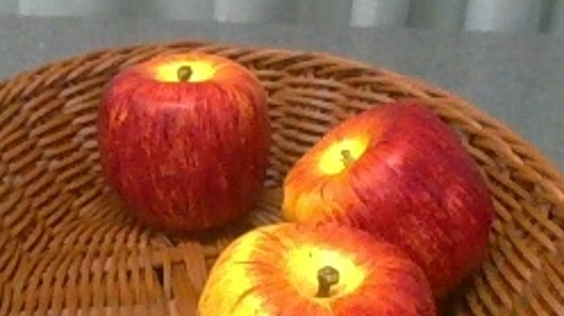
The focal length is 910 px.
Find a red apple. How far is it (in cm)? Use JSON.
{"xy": [180, 114], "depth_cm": 34.1}
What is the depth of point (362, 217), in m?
0.291
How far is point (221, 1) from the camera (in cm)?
66.1
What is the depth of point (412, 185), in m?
0.293
